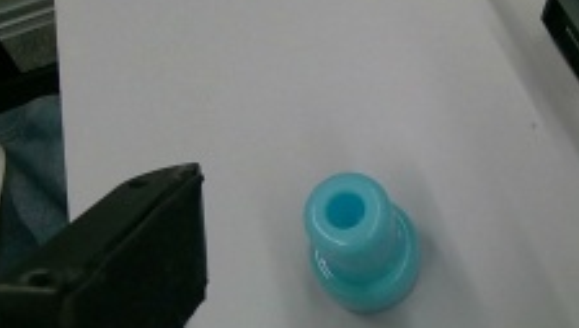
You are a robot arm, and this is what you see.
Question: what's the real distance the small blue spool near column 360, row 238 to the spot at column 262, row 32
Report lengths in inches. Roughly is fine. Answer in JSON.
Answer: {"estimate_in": 4}

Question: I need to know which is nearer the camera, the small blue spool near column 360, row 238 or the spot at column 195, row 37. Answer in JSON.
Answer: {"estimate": "small blue spool near column 360, row 238"}

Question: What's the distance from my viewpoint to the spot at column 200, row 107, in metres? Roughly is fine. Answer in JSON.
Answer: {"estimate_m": 0.18}

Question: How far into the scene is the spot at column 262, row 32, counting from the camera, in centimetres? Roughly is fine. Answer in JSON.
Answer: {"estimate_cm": 19}

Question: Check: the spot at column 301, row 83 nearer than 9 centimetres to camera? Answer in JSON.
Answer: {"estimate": false}

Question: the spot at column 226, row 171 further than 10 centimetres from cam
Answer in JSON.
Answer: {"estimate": true}

